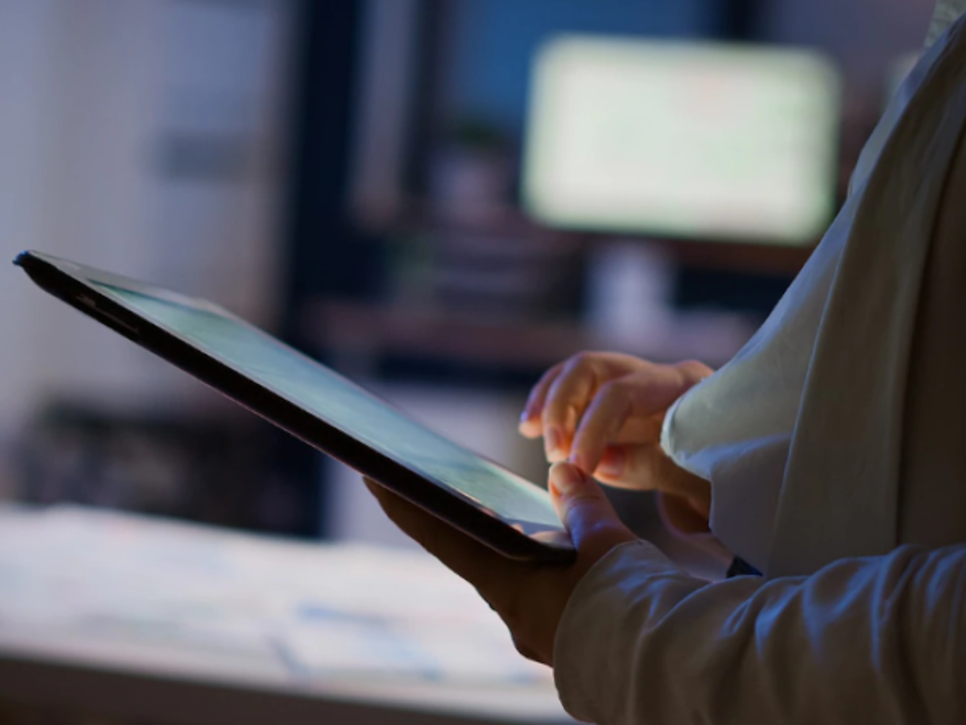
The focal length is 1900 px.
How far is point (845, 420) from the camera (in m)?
0.692
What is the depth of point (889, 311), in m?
0.688
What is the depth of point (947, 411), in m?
0.681
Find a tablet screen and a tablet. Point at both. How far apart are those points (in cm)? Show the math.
Tablet screen: at (344, 406), depth ≈ 75.3 cm
Tablet: at (319, 408), depth ≈ 72.3 cm
Gap across the image ≈ 0.8 cm
Depth gap = 75.3 − 72.3 = 3.0 cm
Distance = √(gap across the image² + depth gap²) = √(0.8² + 3.0²) = 3.1 cm
